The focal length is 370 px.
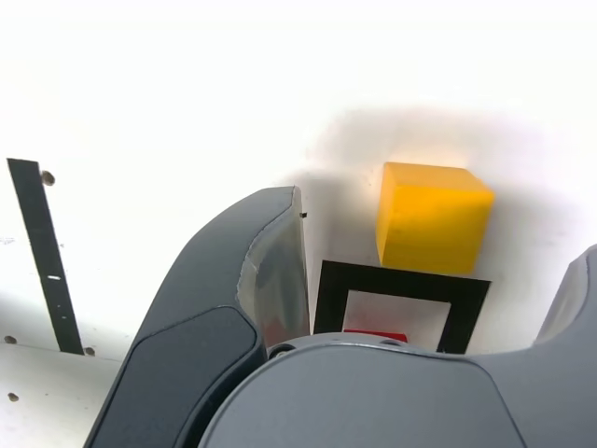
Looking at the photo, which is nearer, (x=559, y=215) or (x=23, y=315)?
(x=559, y=215)

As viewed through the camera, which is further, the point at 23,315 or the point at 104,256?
the point at 23,315

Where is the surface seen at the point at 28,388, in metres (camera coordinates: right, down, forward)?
(-0.221, 0.136, 0.299)

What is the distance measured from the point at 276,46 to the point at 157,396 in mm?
158

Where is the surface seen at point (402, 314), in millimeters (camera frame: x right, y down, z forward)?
(66, 55, 223)

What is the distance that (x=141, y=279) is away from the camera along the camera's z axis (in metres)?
0.237

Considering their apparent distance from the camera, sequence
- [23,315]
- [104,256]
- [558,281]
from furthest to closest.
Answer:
[23,315]
[104,256]
[558,281]

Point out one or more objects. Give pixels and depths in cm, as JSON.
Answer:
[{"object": "yellow cube", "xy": [433, 217], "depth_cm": 15.4}]

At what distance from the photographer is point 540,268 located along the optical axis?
20.0cm

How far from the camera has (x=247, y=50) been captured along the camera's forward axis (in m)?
0.173

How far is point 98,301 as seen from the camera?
0.250m

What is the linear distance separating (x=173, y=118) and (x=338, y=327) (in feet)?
0.519

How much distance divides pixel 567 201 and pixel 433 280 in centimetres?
7.8

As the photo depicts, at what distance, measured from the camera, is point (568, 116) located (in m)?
0.167

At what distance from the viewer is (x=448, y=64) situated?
0.541ft

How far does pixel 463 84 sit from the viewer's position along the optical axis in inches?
6.60

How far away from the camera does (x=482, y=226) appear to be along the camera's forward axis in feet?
0.501

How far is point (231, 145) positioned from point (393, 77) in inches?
3.43
